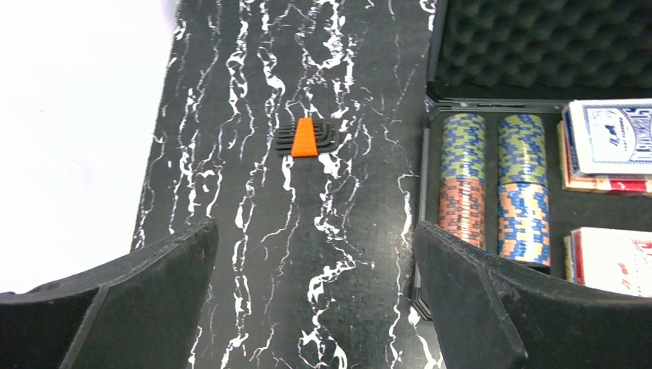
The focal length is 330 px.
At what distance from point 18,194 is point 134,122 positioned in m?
0.18

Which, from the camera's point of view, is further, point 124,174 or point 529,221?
point 124,174

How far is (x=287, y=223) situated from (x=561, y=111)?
11.88 inches

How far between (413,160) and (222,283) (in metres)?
0.26

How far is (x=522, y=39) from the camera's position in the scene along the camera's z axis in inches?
12.19

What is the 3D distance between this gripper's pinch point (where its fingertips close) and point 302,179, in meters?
0.26

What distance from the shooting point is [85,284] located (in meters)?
0.08

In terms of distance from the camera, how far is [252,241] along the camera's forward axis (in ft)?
1.30

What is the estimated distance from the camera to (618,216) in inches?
10.90

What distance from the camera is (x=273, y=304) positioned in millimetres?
369

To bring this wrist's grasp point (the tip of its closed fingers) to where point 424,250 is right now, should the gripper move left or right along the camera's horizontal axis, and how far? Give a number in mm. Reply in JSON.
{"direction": "right", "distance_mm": 45}

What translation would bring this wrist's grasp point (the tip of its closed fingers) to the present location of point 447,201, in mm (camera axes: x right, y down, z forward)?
(118, -6, 152)

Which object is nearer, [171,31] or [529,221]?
[529,221]

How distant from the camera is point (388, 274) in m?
0.35

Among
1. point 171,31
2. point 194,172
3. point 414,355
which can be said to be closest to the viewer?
point 414,355

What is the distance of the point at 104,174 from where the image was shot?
42.5 cm

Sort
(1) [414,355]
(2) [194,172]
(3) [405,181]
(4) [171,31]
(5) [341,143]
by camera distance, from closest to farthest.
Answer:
(1) [414,355] < (3) [405,181] < (5) [341,143] < (2) [194,172] < (4) [171,31]

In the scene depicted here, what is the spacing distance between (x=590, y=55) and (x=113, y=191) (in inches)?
21.79

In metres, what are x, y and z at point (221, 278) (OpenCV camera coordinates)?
(-0.116, 0.107, 0.391)

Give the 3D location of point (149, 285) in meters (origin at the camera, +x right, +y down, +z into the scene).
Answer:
(-0.047, 0.027, 0.090)

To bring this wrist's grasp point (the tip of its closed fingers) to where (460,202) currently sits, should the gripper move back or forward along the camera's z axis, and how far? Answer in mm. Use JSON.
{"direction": "forward", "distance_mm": 145}

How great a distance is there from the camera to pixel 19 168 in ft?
1.09

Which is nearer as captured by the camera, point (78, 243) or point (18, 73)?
point (18, 73)

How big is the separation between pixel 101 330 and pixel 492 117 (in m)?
0.35

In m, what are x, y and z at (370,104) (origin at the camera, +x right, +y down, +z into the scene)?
(0.064, -0.104, 0.414)

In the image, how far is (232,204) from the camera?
41.4cm

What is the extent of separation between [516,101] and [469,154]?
0.08 m
